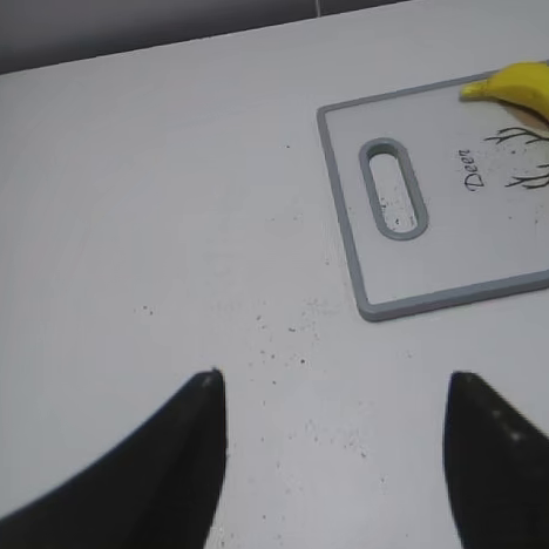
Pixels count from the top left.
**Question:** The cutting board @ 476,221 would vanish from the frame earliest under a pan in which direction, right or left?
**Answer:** left

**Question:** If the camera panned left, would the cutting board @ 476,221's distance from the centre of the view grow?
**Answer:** yes

